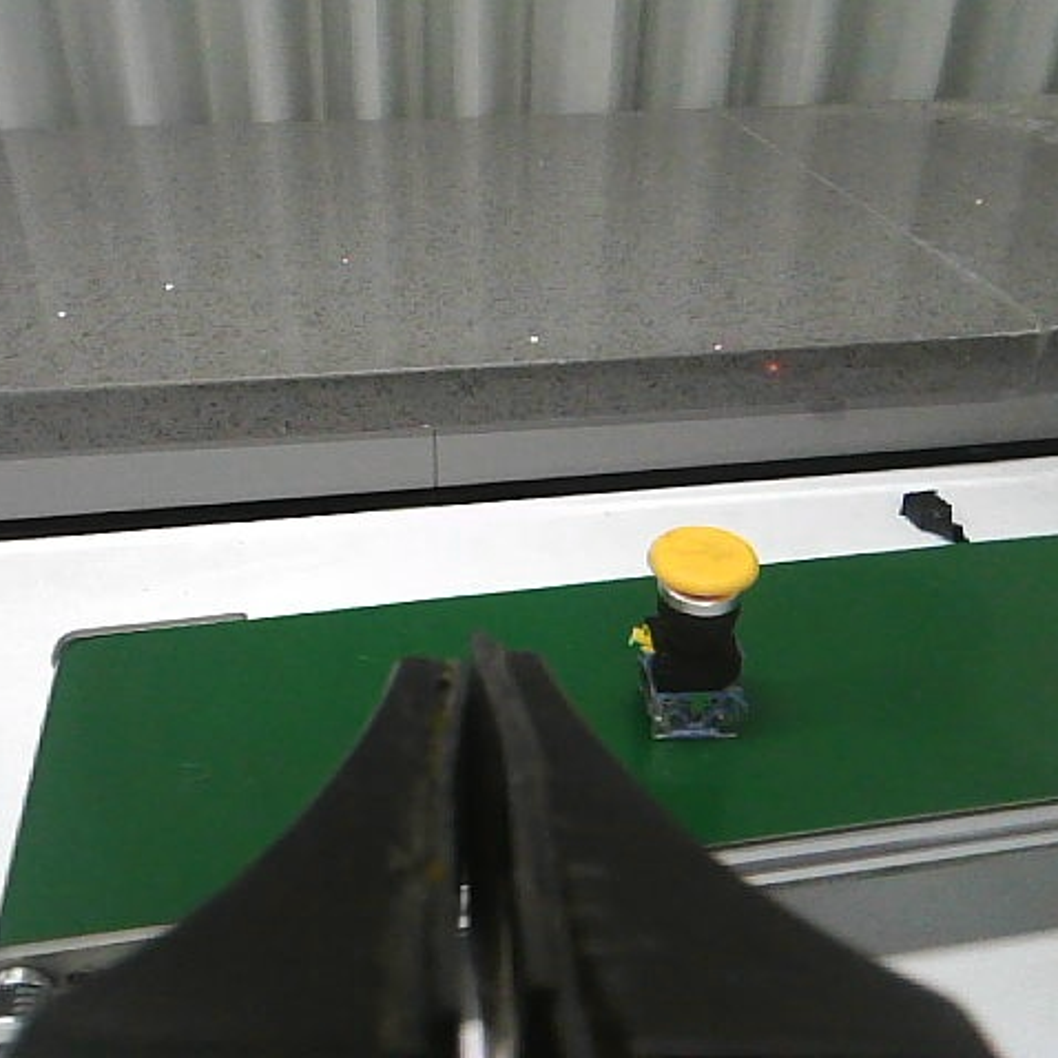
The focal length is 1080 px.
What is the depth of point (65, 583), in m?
0.61
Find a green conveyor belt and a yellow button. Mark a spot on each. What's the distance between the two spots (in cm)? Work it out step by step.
Green conveyor belt: pixel (944, 680), depth ≈ 43.0 cm
Yellow button: pixel (698, 561), depth ≈ 37.6 cm
Difference in the image plane ≈ 11.9 cm
Depth difference = 43.0 - 37.6 = 5.4 cm
Distance = √(difference in the image plane² + depth difference²) = √(11.9² + 5.4²) = 13.1 cm
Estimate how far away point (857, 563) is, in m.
0.50
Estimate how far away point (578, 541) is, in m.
0.64
